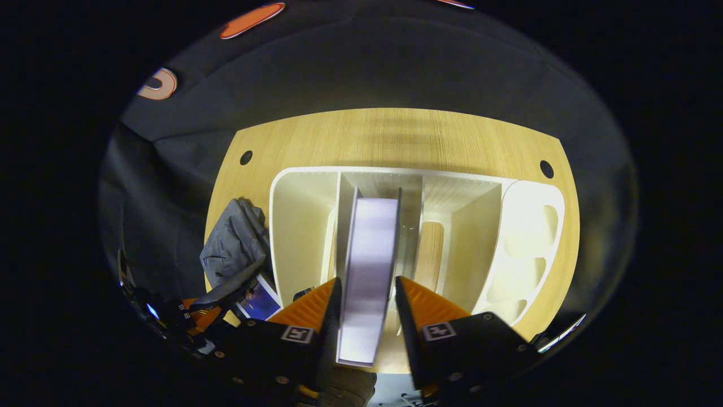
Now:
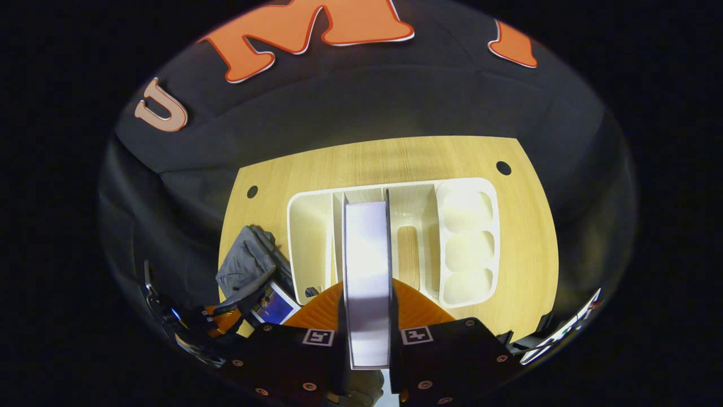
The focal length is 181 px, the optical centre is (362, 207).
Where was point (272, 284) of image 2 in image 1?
[258, 276]
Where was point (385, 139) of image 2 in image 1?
[416, 108]
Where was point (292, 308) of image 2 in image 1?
[279, 306]
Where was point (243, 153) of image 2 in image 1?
[239, 115]
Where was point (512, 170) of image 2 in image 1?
[554, 174]
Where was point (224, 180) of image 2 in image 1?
[220, 144]
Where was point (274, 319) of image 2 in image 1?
[259, 315]
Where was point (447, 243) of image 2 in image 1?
[496, 269]
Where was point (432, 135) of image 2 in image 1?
[472, 113]
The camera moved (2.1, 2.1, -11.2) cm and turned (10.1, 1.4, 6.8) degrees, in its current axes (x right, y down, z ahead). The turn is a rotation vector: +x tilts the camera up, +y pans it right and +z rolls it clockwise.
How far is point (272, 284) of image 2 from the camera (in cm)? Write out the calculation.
Same point in image 1: (258, 276)
Lens distortion: too large to triangulate
Depth ~ 40.3 cm
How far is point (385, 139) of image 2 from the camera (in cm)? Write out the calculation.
Same point in image 1: (416, 108)
Lens distortion: too large to triangulate
Depth ~ 54.4 cm
